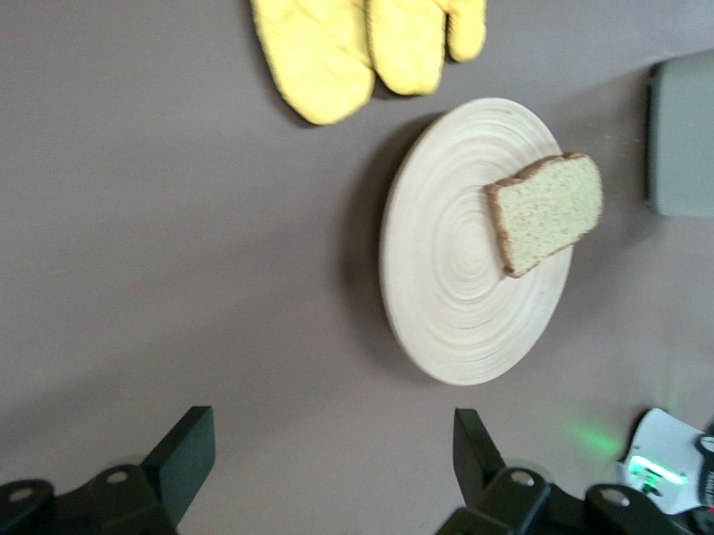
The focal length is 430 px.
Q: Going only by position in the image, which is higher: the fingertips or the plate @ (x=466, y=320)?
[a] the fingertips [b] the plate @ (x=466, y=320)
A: b
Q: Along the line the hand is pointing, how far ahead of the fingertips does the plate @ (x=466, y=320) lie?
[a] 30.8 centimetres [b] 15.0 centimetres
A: a
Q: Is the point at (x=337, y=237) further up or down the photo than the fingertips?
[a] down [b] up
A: b
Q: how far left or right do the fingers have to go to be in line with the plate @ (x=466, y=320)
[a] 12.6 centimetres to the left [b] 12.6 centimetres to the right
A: b
